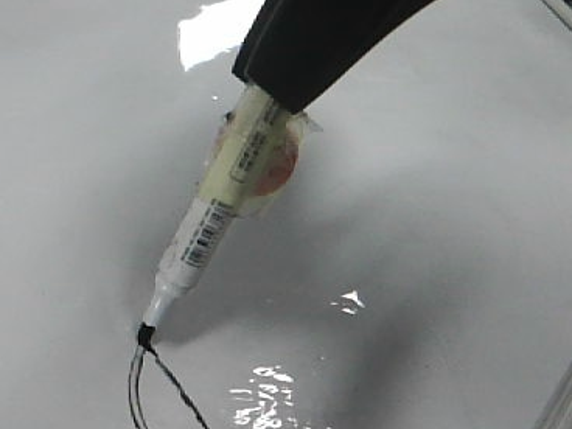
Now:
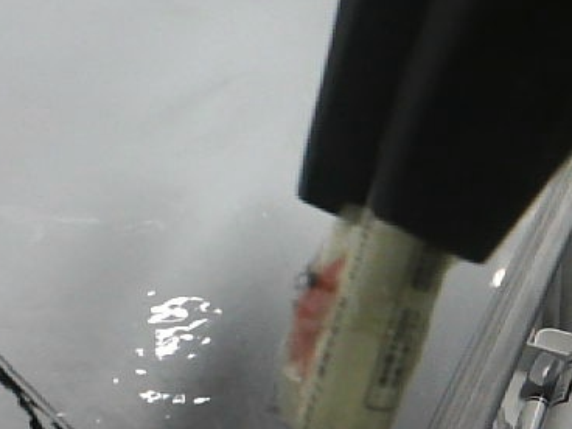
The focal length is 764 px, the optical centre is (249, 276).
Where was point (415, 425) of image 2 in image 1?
out of view
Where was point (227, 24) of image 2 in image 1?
[346, 137]
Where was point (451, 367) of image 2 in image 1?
[530, 422]
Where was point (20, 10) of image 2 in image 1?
[196, 131]
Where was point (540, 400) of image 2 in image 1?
out of view
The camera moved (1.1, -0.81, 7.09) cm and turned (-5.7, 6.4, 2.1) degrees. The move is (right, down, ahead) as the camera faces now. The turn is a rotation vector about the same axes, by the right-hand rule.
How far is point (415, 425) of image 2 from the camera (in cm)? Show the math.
Same point in image 1: out of view, so can't triangulate
Depth ≈ 26.7 cm
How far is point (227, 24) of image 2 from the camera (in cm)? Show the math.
Same point in image 1: (346, 137)
Lens distortion: small
With the camera's turn undone = (346, 137) rotated by (5.7, -6.4, -2.1) degrees = (255, 56)
Parallax in y = 56 − 24 = 32 px
Pixels from centre = 56 − 276 = -220 px
Depth = (focal length × move down − pixels from centre × move ahead) / parallax = (764 × (-0.81) − (-220) × 7.09) / 32 = (-618.84 − (-1559.8)) / 32 = 940.96 / 32 = 29.4 cm
